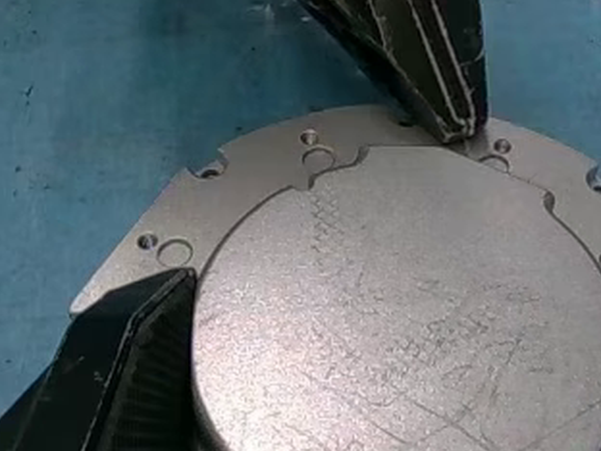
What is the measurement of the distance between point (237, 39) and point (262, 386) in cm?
11.5

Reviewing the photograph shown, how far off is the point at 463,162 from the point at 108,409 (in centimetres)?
6.3

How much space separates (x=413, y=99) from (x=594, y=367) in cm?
4.9

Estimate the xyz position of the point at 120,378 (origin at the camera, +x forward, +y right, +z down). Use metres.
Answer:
(0.074, -0.017, 0.015)

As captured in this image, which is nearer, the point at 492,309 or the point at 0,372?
the point at 492,309

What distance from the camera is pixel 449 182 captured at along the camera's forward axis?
0.355ft

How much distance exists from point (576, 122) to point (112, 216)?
0.102m

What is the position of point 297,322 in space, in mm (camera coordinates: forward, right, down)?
(95, 0, 12)

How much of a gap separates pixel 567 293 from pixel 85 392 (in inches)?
2.35

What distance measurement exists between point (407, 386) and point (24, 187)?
105 mm

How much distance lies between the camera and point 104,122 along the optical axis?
173 mm

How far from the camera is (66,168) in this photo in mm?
165

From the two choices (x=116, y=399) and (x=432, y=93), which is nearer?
(x=116, y=399)

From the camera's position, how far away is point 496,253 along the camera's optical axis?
100mm

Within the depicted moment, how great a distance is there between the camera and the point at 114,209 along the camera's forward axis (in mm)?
159

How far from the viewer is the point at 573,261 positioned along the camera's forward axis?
10.0 centimetres

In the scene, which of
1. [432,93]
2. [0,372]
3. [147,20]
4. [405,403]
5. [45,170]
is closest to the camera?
[405,403]

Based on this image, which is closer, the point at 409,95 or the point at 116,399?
the point at 116,399

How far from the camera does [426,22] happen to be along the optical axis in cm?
11.7

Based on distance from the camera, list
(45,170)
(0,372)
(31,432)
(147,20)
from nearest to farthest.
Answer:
(31,432)
(0,372)
(45,170)
(147,20)

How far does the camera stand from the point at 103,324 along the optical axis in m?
0.082

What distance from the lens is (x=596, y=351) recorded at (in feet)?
0.299

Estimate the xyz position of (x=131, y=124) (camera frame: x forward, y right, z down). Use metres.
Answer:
(0.172, -0.038, -0.023)
